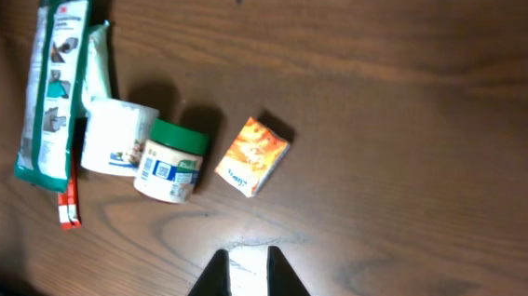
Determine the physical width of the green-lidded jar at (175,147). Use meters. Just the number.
0.06
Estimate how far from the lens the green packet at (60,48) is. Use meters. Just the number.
0.41
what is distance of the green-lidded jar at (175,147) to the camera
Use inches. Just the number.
12
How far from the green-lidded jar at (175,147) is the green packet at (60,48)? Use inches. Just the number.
10
